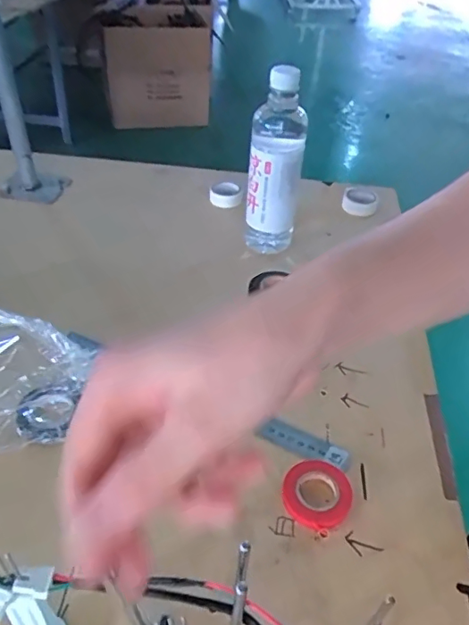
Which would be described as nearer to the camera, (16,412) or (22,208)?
(16,412)

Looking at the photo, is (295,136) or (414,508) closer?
(414,508)

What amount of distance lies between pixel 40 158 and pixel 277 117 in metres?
0.45

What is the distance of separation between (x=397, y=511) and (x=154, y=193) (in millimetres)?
640

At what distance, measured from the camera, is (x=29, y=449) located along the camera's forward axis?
461mm

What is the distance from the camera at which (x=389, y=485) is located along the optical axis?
1.550 feet

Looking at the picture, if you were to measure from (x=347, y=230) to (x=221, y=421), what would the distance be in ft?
2.10

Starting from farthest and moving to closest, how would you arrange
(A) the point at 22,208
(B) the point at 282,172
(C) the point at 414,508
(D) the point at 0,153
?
1. (D) the point at 0,153
2. (A) the point at 22,208
3. (B) the point at 282,172
4. (C) the point at 414,508

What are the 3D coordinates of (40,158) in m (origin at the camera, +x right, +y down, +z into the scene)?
(-0.320, -0.254, 0.893)

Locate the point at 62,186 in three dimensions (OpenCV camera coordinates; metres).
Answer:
(-0.274, -0.202, 0.864)

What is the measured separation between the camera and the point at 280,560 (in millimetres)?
413

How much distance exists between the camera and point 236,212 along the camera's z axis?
0.83 m

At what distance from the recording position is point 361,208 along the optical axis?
2.689 feet

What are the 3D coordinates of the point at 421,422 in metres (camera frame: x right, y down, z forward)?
(0.183, 0.108, 0.522)

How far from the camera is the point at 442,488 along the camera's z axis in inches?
18.40

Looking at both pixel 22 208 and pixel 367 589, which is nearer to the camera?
pixel 367 589

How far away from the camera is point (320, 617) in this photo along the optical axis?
383mm

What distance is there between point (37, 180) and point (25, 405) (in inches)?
19.40

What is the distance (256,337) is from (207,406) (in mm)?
33

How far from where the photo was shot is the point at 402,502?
460 millimetres

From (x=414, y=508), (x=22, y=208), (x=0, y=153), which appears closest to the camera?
(x=414, y=508)

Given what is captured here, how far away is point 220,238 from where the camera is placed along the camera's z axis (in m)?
0.84

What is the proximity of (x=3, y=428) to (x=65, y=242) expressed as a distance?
444mm
